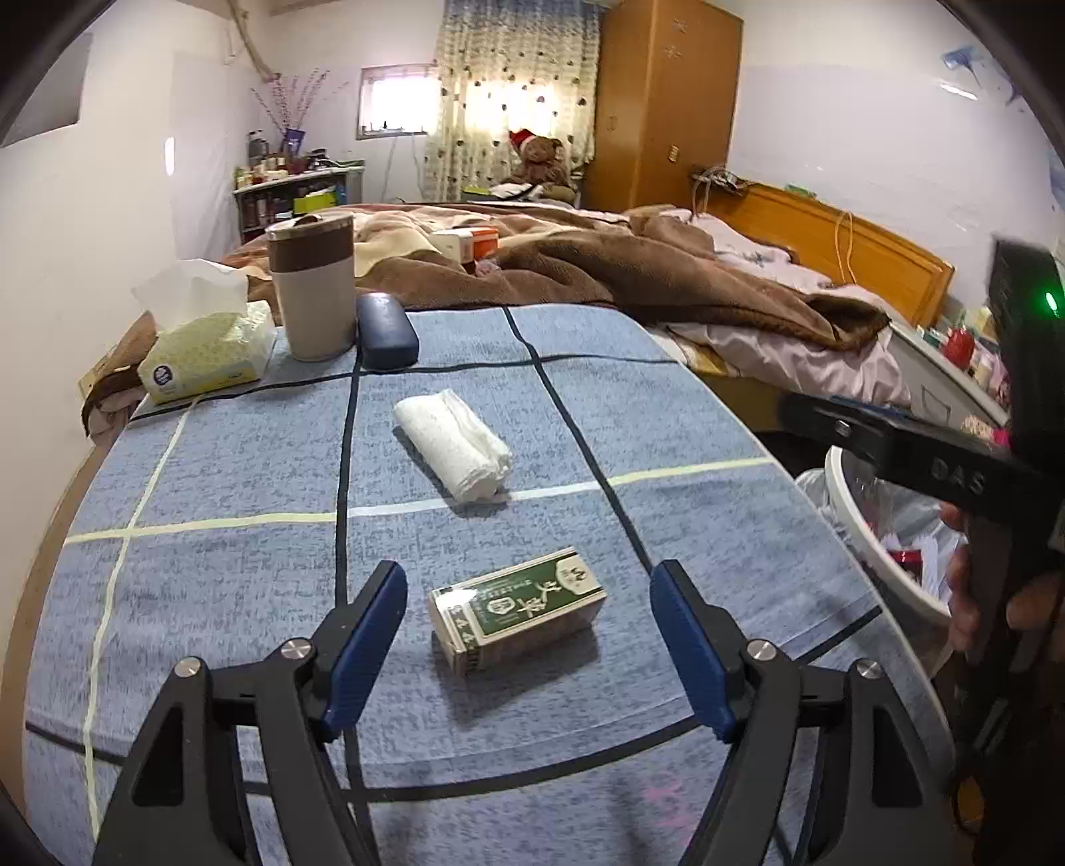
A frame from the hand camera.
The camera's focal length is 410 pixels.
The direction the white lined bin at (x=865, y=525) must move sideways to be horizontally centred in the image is left.
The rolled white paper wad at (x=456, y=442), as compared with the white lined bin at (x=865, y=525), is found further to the left in the image.
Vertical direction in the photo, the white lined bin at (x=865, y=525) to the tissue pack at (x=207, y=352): up.
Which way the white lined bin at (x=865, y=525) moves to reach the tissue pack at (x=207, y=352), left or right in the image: left.
